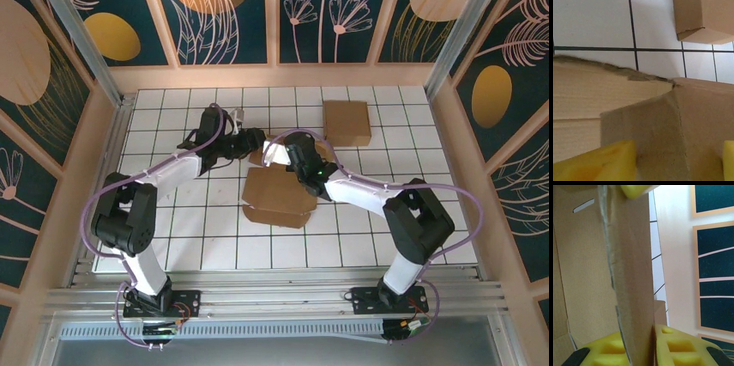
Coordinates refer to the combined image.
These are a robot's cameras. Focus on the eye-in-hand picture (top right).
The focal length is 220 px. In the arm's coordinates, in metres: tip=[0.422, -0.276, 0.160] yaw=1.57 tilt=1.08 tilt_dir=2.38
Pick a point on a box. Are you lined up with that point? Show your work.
Box: pixel (687, 124)
Spot straight below the gripper: (678, 150)
Offset right in the image ≈ -0.004 m
Offset up in the image ≈ 0.011 m
Image right, in the arm's axes = (cos(yaw), sin(yaw)) = (cos(1.57), sin(1.57)) = (0.001, 1.000)
Image up, in the arm's axes = (-sin(yaw), cos(yaw)) = (-1.000, 0.001)
Move = offset right × image right + offset up × image up = -0.004 × (0.001, 1.000) + 0.011 × (-1.000, 0.001) = (-0.011, -0.004) m
Goal = tip + move = (0.422, -0.276) + (-0.011, -0.004) = (0.411, -0.280) m
Length of the move = √((-0.011)² + (-0.004)²) = 0.012 m
Lined up (within 0.02 m)? 0.012 < 0.02, so yes
